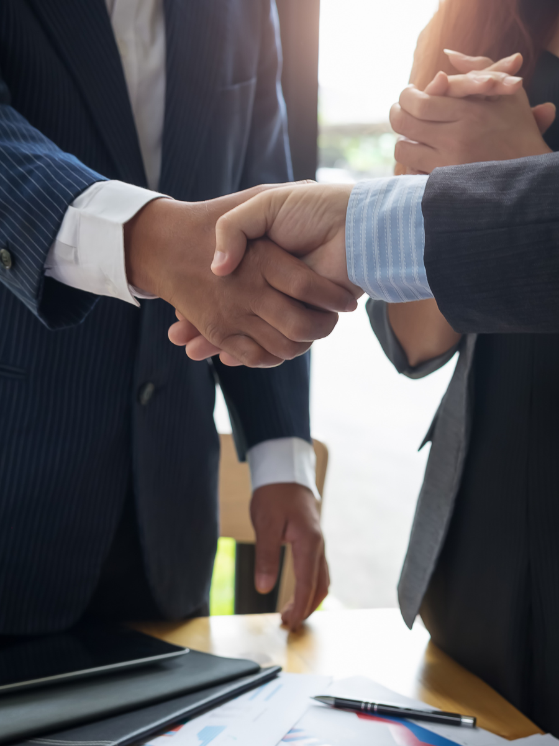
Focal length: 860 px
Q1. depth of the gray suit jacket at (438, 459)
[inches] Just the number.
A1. 32.2

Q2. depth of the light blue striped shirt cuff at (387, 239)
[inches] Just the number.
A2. 25.6

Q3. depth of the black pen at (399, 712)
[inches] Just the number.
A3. 26.8

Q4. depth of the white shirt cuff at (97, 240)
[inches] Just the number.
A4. 26.8

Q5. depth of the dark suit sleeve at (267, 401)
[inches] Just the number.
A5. 38.2

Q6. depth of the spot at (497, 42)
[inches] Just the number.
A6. 34.0

